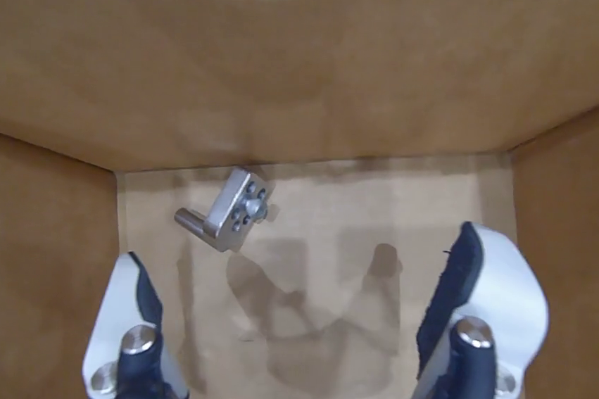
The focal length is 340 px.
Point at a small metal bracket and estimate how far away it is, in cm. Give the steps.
Position in the image: (241, 205)
Edges: (200, 238), (256, 174)
Apparent span = sqrt((256 - 200)^2 + (238 - 174)^2) = 85 px
True span: about 4.2 cm
Depth = focal length * true span / apparent span = 340 * 4.2 / 85 = 16.8 cm
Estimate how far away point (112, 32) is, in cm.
6.5
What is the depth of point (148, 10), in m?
0.060
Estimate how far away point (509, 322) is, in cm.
7.7
